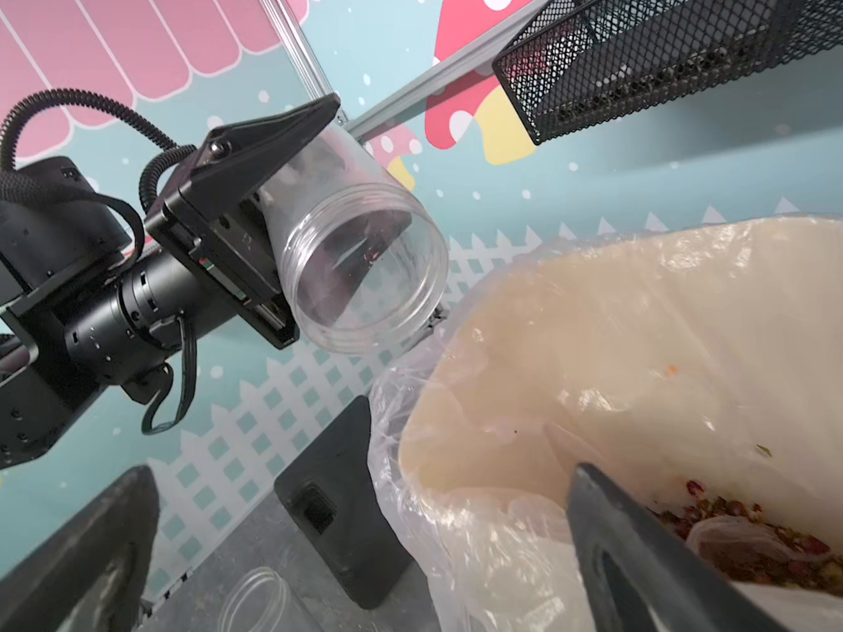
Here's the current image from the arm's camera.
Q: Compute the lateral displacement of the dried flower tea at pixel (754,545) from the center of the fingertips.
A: For the dried flower tea at pixel (754,545): 11 inches right.
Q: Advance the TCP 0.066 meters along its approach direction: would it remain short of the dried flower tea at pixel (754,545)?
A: yes
